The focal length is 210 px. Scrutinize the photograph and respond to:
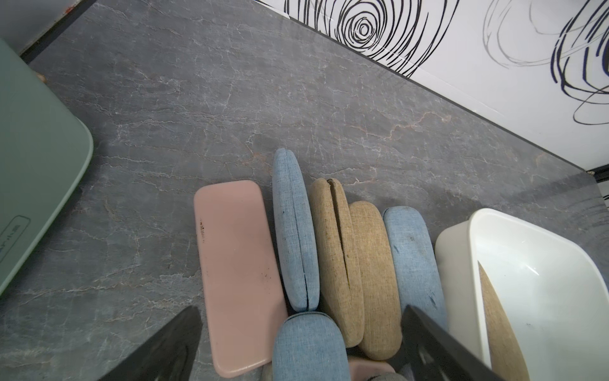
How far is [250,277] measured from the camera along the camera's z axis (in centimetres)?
20.2

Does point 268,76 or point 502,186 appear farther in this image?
point 502,186

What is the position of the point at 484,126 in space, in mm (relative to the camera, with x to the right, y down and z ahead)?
(413, -141, 483)

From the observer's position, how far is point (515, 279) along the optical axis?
34.5 cm

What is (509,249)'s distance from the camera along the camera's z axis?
13.35 inches

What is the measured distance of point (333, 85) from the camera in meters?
0.374

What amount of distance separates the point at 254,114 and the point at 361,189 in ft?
0.611

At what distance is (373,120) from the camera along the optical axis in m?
0.376

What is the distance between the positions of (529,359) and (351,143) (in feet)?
1.266

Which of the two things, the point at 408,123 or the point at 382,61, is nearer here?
the point at 408,123

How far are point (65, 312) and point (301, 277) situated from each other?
0.657 ft

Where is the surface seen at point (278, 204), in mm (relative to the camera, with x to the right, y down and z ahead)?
(-24, 11, 211)

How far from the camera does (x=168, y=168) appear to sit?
0.243 metres

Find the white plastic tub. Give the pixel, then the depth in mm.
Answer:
(462, 264), 259 mm

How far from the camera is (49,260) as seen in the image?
18.6 centimetres

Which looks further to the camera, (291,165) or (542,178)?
(542,178)

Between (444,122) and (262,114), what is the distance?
376 millimetres

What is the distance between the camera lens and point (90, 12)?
27.9cm

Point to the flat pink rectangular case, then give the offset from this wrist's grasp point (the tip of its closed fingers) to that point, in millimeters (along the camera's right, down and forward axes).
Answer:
(237, 270), offset (-61, 18, 106)
